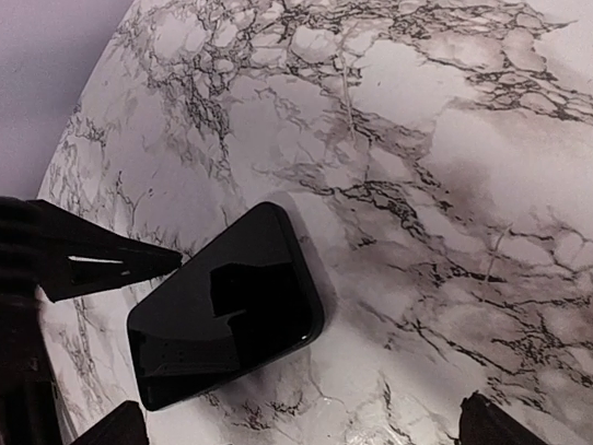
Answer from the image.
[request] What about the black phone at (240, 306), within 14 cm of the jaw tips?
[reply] Yes.
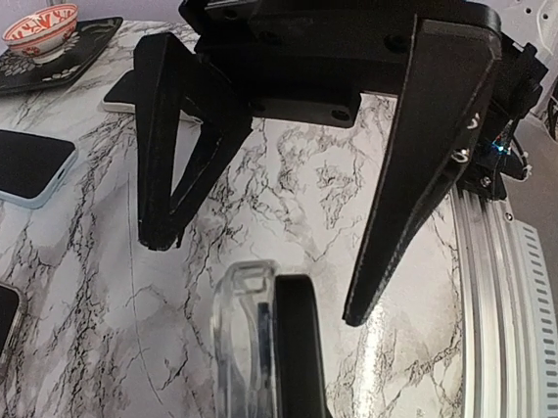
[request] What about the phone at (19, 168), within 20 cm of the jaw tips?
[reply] No.
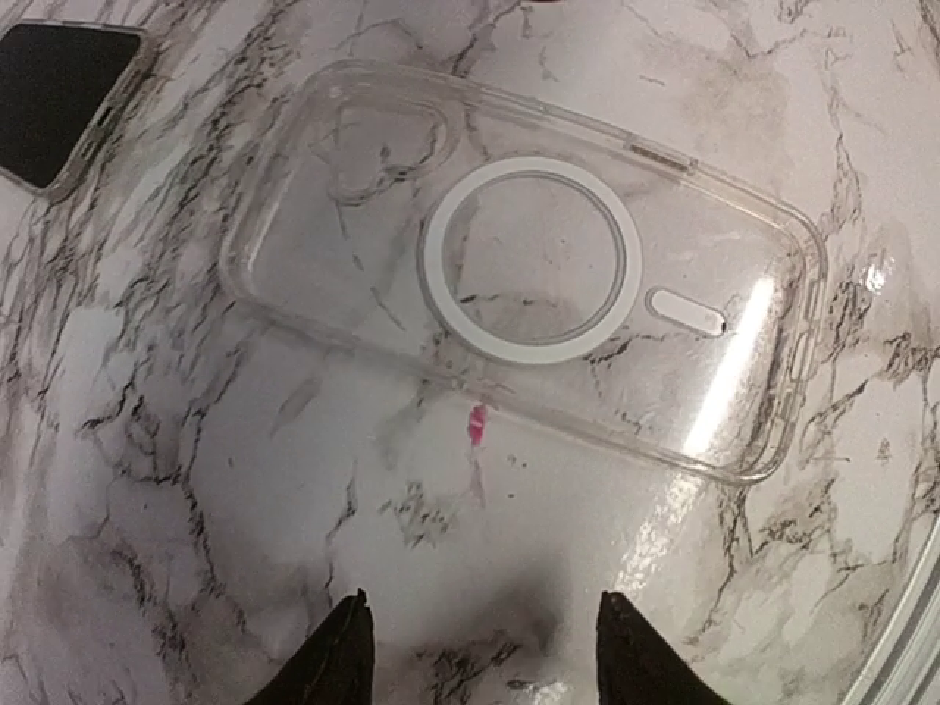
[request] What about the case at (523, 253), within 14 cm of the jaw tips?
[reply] Yes.
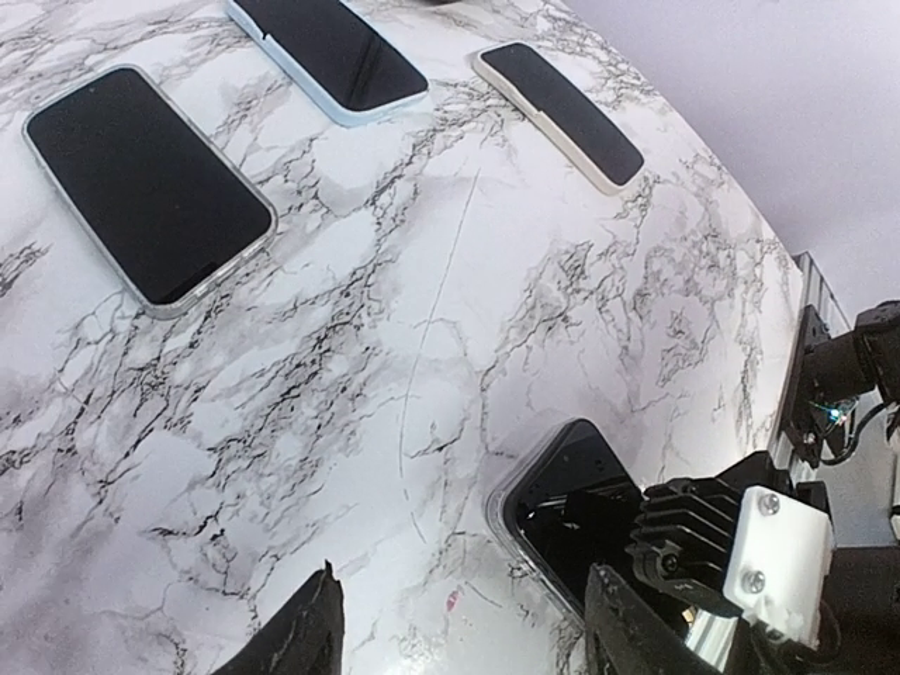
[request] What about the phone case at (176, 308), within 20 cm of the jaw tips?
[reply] Yes.
